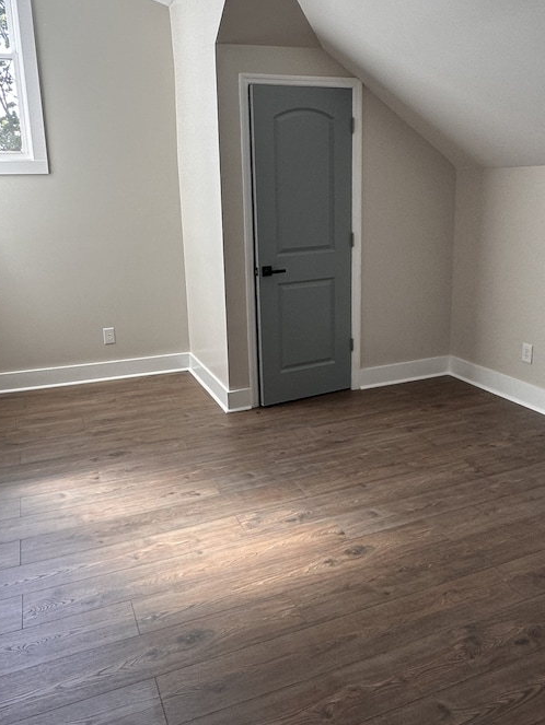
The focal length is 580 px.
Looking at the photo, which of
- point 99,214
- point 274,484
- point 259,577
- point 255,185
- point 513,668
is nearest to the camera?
point 513,668

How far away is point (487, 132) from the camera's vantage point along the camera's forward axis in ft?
10.9

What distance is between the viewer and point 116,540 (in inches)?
97.2

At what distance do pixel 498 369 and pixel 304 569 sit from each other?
2.37 metres

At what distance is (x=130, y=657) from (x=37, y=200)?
3.17 m

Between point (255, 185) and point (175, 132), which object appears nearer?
point (255, 185)

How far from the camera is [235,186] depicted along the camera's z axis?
3457 millimetres

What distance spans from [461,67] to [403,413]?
78.9 inches

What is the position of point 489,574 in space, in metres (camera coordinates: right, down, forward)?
(0.80, 0.78, 2.22)

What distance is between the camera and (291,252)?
3709 mm

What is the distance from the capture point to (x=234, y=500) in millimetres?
2758

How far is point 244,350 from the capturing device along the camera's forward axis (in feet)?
12.3

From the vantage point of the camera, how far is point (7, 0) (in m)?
3.68

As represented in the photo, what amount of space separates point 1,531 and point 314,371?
2154 millimetres

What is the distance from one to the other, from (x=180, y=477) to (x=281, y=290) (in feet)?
4.60

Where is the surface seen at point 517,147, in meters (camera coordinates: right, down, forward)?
(1.42, -1.25, 3.31)

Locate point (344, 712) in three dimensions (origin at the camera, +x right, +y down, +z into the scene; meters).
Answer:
(0.20, 0.96, 1.68)

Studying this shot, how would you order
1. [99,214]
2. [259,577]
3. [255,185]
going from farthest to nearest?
[99,214], [255,185], [259,577]

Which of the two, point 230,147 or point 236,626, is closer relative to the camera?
point 236,626

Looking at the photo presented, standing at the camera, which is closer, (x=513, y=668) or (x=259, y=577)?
(x=513, y=668)

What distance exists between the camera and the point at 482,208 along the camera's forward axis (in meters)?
3.92

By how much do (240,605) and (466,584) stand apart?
0.82 meters

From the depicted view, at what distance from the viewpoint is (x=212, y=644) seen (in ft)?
6.30
